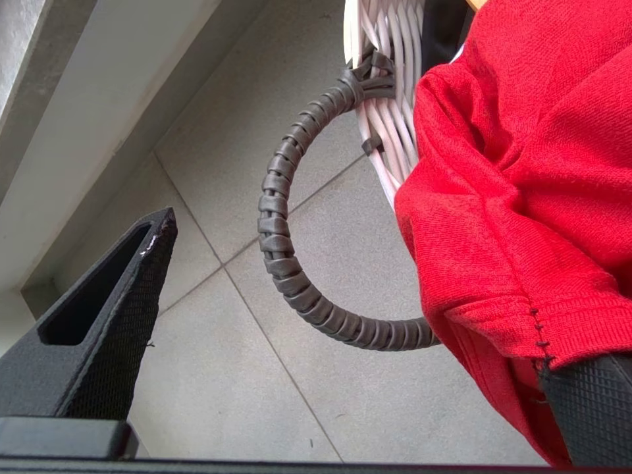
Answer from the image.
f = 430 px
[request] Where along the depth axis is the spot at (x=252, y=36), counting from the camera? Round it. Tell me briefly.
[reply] Looks like 58 centimeters.
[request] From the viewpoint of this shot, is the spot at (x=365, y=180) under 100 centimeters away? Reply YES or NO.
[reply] YES
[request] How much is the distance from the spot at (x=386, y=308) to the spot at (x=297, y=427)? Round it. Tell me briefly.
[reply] Close to 31 centimeters.
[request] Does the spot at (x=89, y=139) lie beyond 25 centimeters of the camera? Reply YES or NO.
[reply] YES
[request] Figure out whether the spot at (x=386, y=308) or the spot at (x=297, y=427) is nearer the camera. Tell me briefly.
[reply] The spot at (x=386, y=308) is nearer the lens.
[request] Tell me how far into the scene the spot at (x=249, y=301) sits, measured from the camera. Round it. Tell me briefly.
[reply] Somewhere near 73 centimeters.
